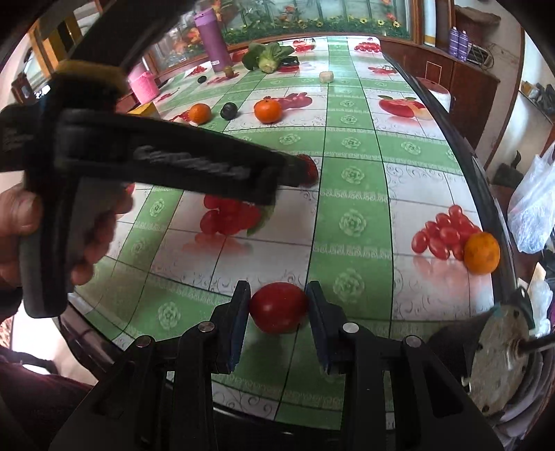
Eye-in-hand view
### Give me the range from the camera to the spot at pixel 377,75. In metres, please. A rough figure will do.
~0.30 metres

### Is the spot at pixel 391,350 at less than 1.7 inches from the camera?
no

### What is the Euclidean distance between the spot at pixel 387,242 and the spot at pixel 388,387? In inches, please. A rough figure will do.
~4 inches

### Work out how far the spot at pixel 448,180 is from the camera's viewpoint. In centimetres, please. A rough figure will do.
~15 centimetres

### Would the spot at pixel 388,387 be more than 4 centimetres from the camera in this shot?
yes

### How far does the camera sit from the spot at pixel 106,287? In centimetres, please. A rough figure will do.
~16 centimetres

